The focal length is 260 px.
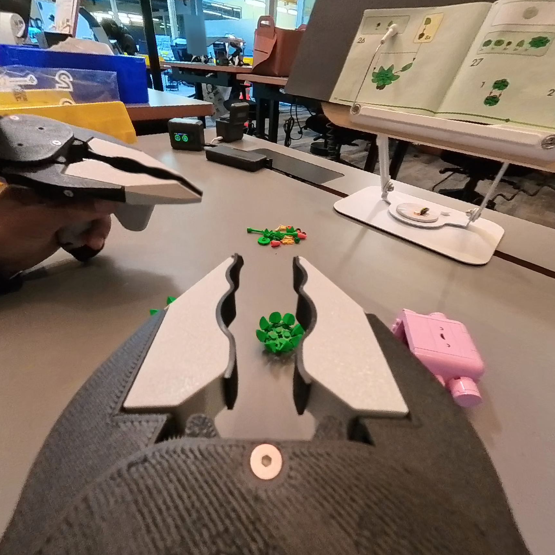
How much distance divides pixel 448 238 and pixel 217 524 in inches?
16.96

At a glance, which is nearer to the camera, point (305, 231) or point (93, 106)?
point (305, 231)

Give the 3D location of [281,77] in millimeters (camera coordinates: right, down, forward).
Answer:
(26, -1425, 1887)

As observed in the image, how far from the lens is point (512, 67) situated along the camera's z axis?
255 mm

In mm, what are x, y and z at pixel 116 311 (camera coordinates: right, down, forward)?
(-146, 31, 229)

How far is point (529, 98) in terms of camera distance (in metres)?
0.25

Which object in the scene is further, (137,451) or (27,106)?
(27,106)

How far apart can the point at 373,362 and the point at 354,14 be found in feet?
1.45

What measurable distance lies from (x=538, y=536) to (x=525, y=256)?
34.0cm

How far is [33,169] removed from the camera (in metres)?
0.18

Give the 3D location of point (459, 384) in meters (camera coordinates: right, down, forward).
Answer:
(0.120, 0.071, 0.177)

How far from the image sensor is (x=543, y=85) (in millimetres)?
246

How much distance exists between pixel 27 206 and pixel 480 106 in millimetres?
424

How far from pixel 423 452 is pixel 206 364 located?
0.180 ft

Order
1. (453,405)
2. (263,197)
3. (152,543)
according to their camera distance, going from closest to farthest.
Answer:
(152,543) < (453,405) < (263,197)

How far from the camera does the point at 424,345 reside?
18.5 centimetres

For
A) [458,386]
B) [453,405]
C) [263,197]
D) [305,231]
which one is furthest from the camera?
[263,197]

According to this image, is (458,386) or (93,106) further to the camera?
(93,106)

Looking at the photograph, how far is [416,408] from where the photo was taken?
0.210ft

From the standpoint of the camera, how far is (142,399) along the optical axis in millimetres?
63

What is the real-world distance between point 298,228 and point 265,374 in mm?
234

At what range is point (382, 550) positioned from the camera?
4.0 cm

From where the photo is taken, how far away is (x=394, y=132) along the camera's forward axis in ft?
1.05
